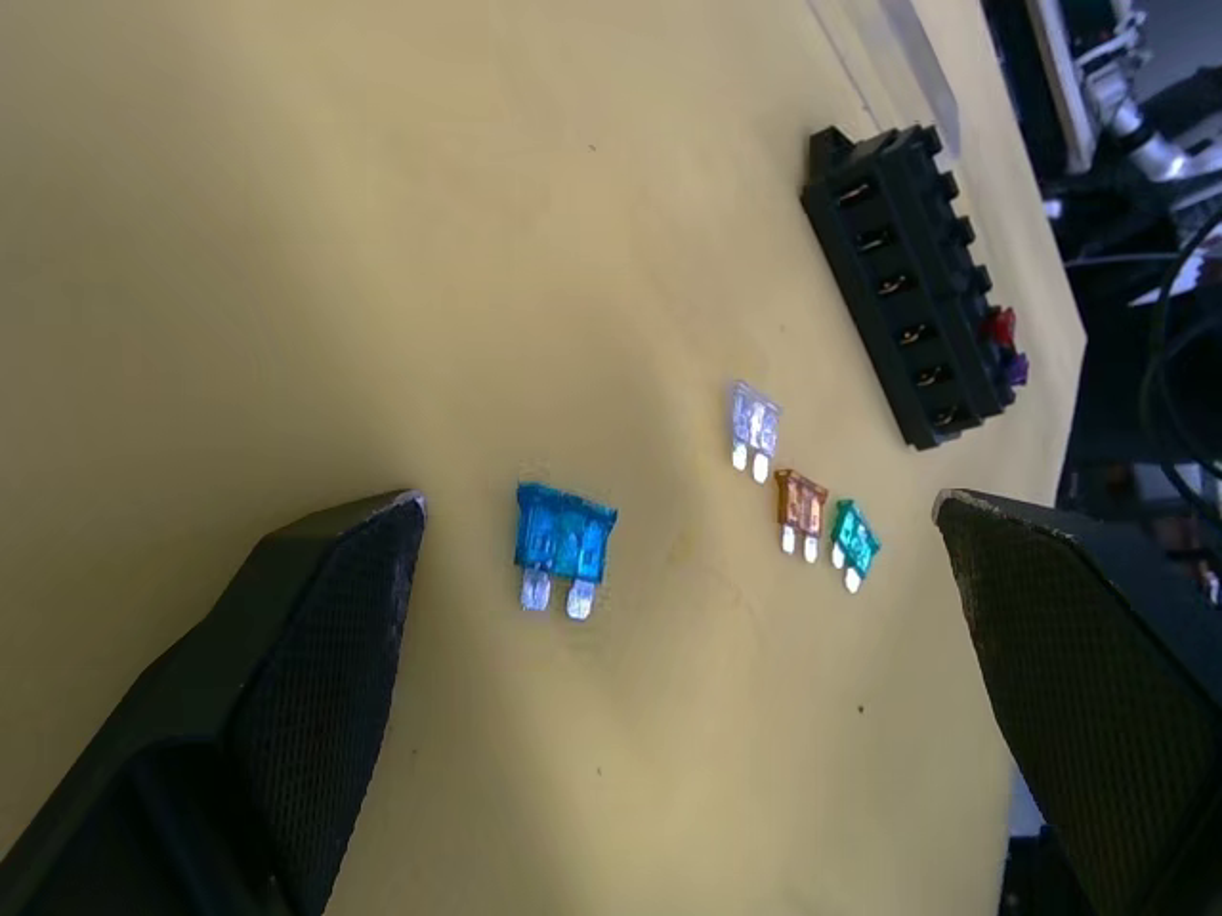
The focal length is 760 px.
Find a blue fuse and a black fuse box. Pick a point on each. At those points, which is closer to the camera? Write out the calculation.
Blue fuse: pixel (562, 525), depth ~ 11.3 cm
Black fuse box: pixel (875, 195), depth ~ 21.4 cm
Compare the depths: 11.3 < 21.4
Closer: blue fuse
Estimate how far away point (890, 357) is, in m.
0.233
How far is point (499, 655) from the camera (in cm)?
10.1
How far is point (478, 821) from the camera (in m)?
0.092
